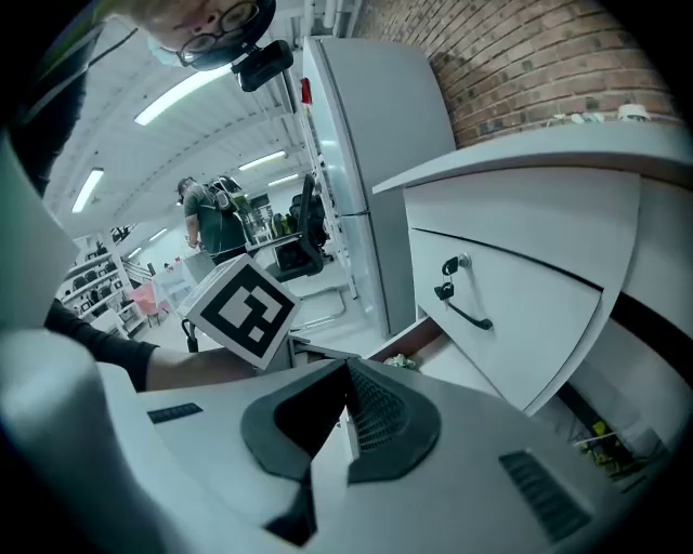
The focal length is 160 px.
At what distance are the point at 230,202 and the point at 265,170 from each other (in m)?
3.86

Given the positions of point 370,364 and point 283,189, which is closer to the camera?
point 370,364

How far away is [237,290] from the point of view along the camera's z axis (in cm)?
10.4

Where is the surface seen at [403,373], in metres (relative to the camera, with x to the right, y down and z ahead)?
(0.033, 0.054, 0.082)

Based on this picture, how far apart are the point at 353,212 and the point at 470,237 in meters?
0.48

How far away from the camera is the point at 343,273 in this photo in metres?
1.82

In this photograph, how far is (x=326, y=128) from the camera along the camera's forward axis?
53.3 centimetres

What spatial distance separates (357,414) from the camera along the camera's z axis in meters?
0.08

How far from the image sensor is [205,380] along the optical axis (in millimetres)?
95

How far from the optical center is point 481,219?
0.14m

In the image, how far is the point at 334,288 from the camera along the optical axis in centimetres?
152.8

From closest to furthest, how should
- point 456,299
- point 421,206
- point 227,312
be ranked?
1. point 227,312
2. point 456,299
3. point 421,206

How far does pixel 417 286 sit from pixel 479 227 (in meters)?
0.21

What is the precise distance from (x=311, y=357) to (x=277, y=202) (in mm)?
5816

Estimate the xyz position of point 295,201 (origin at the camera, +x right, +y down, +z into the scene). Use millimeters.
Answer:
(-774, -1189, 2369)

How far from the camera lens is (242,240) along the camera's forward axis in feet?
4.99

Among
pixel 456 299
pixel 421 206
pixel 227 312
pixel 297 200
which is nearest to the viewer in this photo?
pixel 227 312

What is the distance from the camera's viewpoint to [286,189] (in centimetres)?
479.6

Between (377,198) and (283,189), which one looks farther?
(283,189)

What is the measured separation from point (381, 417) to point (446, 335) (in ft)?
1.44

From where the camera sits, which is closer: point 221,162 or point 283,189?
point 221,162

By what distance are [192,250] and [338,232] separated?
1587mm

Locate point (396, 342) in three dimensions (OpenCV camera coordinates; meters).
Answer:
(0.135, 0.167, 0.396)
